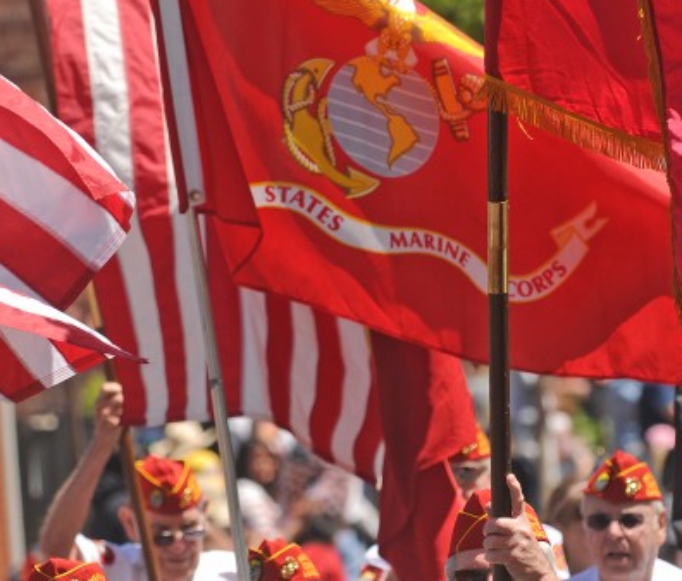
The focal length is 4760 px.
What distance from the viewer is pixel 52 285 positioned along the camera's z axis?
14798 mm

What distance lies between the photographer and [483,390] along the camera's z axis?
46099 millimetres

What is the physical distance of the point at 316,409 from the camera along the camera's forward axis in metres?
17.5

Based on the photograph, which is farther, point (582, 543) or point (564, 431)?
point (564, 431)

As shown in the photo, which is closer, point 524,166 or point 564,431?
point 524,166

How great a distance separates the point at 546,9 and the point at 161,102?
4.77m

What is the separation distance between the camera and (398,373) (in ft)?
53.9

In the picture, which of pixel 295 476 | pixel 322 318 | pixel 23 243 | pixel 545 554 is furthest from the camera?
pixel 295 476

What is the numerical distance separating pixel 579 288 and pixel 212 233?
6.00 feet

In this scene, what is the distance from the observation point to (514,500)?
12.3 metres

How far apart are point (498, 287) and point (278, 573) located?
13.0 ft

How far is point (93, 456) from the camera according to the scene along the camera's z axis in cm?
1746

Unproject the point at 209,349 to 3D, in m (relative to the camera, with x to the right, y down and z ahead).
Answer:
(-0.41, 0.18, 14.76)

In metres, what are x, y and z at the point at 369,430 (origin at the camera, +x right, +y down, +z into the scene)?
(0.10, 0.51, 17.46)

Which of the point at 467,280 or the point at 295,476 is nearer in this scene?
the point at 467,280

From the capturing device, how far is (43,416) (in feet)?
158

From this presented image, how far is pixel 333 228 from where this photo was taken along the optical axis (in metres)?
15.8

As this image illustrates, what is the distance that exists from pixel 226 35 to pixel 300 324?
2133 mm

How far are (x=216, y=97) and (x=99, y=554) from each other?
352cm

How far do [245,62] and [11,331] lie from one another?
133 centimetres

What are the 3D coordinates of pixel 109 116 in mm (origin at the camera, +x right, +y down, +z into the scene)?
(-838, -629, 17199)

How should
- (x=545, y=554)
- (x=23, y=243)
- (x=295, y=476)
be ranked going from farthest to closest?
(x=295, y=476)
(x=23, y=243)
(x=545, y=554)

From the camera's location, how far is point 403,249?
51.9ft
